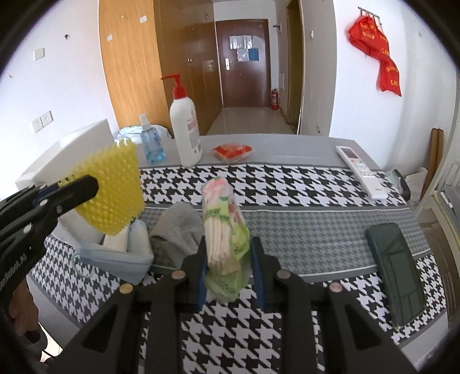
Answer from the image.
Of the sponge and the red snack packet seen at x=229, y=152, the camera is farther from the red snack packet.
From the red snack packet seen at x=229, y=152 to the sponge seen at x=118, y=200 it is 10 in.
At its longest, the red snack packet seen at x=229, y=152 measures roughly 3 in.
